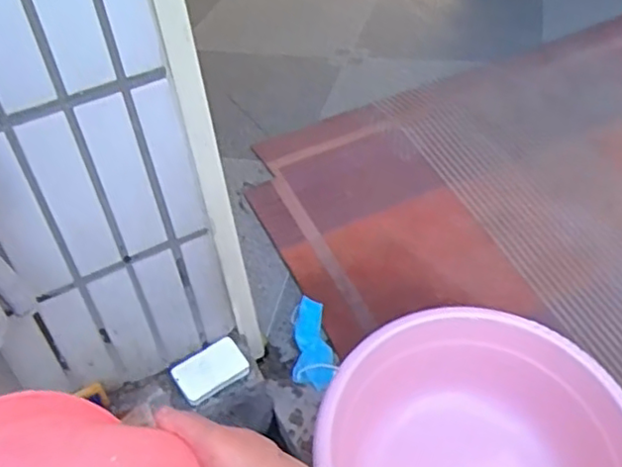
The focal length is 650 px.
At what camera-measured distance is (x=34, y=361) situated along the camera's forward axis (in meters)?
0.744

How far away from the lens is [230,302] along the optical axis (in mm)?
866

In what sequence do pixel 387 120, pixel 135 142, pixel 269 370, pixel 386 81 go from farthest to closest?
1. pixel 386 81
2. pixel 387 120
3. pixel 269 370
4. pixel 135 142

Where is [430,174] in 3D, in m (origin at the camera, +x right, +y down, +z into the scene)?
(0.214, -0.106, 1.171)

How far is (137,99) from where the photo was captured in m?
0.644

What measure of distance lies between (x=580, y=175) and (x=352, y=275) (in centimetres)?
49.5

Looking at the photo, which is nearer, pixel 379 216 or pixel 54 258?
pixel 54 258

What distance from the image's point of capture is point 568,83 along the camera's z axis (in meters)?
1.408

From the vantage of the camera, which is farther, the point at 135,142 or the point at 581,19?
the point at 581,19

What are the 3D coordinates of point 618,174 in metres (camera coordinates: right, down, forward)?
(0.568, -0.109, 1.204)

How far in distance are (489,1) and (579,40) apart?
0.287 metres

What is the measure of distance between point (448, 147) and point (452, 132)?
0.181 feet

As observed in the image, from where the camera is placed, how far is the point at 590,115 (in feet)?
4.387

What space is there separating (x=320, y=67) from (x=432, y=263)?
1.996 ft

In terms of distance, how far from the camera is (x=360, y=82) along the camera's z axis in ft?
4.671

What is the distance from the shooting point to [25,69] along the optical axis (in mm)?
576

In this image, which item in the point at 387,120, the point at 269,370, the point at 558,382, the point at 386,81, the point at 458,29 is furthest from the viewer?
the point at 458,29

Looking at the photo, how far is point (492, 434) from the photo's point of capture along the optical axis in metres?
0.845

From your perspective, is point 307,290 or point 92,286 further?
point 307,290

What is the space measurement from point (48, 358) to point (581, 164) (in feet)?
3.209

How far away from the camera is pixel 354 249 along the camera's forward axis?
3.505ft

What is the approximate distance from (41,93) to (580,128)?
1.062 meters

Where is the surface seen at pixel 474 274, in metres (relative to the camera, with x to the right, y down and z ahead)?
(0.266, 0.067, 1.059)
